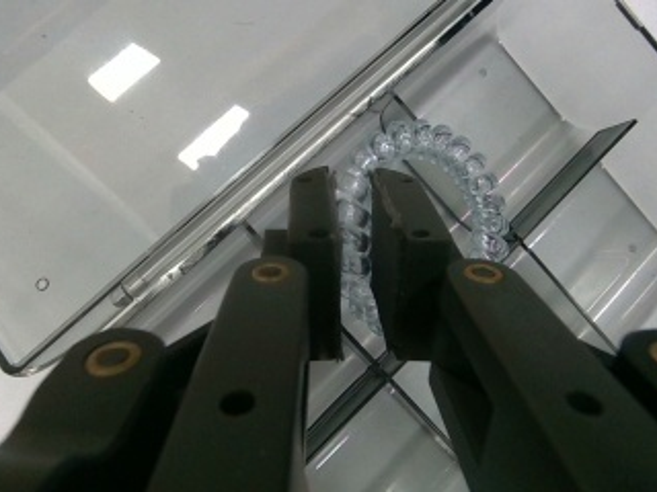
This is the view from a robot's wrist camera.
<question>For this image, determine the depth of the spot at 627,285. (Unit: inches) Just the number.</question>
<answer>6.8</answer>
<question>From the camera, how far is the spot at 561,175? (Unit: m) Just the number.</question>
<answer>0.164</answer>
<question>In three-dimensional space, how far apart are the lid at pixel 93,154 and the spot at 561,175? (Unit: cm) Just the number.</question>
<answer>16.2</answer>
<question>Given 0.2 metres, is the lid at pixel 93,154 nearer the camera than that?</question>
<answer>Yes</answer>
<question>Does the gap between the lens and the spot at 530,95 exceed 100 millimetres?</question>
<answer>Yes</answer>
